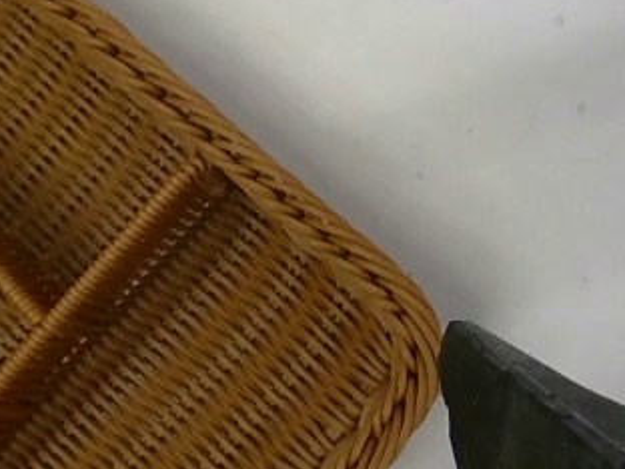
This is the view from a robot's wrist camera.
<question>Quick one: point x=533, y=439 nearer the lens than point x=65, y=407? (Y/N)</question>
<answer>Y</answer>
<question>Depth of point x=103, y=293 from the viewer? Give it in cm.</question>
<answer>31.1</answer>
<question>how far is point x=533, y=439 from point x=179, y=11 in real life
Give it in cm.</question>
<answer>31.7</answer>
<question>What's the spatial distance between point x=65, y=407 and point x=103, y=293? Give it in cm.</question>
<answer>6.8</answer>
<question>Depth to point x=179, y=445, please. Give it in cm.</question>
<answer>33.4</answer>
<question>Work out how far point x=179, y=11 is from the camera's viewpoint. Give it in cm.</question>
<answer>37.5</answer>
